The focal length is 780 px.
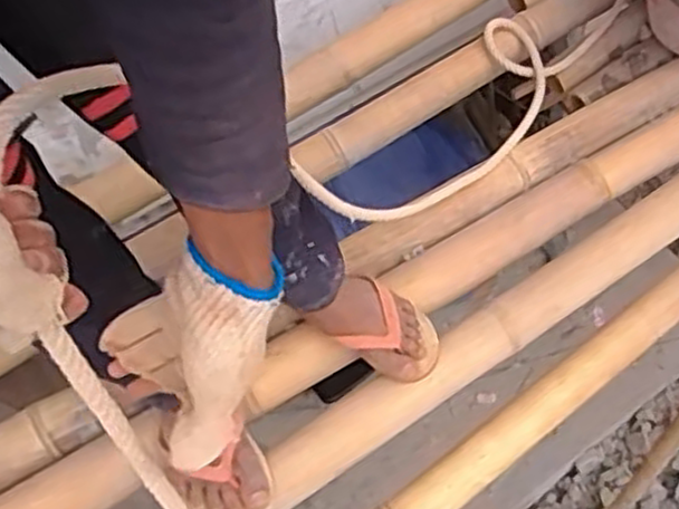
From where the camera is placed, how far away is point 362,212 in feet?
2.95

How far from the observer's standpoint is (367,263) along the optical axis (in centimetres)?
104.0

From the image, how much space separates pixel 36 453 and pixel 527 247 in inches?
25.05

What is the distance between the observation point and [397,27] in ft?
4.15

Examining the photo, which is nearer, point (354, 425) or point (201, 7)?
point (201, 7)

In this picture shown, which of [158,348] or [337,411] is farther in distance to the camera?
[337,411]

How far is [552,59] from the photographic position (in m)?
1.19

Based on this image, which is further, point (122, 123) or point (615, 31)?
point (615, 31)

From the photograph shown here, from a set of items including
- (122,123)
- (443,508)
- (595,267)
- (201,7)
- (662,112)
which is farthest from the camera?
(662,112)

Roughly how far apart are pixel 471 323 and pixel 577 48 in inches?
19.86

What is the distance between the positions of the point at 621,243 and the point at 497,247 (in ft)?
0.56

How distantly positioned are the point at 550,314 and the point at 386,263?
0.22 m

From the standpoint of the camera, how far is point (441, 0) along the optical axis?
1256 millimetres

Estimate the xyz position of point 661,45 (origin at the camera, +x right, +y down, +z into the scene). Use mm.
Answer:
(499, -327, 1141)

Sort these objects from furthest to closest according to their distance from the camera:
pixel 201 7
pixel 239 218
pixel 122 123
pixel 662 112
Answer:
pixel 662 112
pixel 122 123
pixel 239 218
pixel 201 7

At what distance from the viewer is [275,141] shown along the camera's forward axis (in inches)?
17.22

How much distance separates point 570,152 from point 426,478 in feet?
1.63

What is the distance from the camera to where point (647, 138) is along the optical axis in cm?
109.4

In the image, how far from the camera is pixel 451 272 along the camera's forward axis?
1.04 meters

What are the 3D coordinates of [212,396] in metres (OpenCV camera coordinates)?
(-0.072, 0.085, 0.503)

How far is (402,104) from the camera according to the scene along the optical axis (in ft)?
3.83

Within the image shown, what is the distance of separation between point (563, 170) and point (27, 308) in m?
0.83

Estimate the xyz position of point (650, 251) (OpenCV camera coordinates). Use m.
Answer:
(0.428, -0.003, 1.024)
